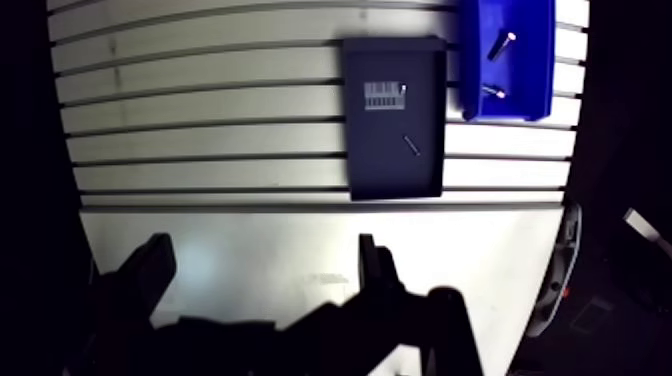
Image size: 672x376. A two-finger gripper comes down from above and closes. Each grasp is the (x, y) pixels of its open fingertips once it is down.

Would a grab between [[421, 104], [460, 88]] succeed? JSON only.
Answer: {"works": false, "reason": "blocked"}

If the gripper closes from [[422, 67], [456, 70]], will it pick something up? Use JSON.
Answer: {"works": false, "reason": "blocked"}

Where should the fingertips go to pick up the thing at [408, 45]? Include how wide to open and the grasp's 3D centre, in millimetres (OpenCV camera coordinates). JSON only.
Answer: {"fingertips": [[427, 121], [452, 134]], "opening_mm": 39, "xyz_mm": [141, -92, 482]}

